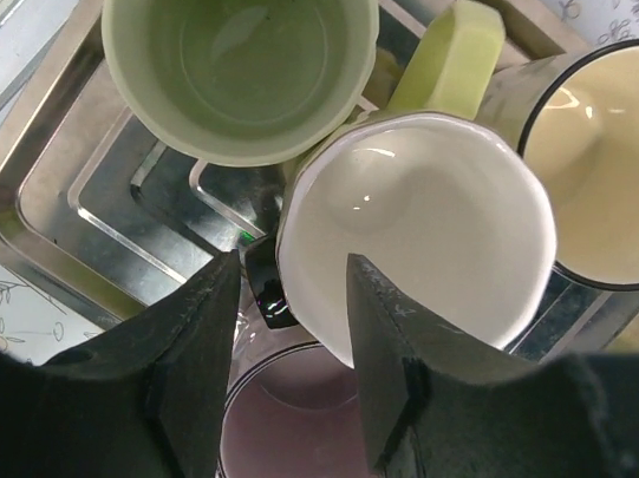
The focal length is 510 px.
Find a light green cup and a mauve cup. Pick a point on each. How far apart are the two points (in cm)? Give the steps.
Light green cup: at (242, 14), depth ≈ 23.8 cm
Mauve cup: at (291, 437), depth ≈ 24.9 cm
Offset in the image plane ≈ 20.5 cm
Depth offset = 24.9 - 23.8 = 1.1 cm
Straight-line distance = √(offset in the image plane² + depth offset²) = √(20.5² + 1.1²) = 20.5 cm
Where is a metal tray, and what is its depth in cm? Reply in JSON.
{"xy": [103, 213], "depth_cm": 26.0}
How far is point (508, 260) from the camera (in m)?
0.158
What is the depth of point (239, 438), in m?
0.216
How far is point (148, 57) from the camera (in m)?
0.185
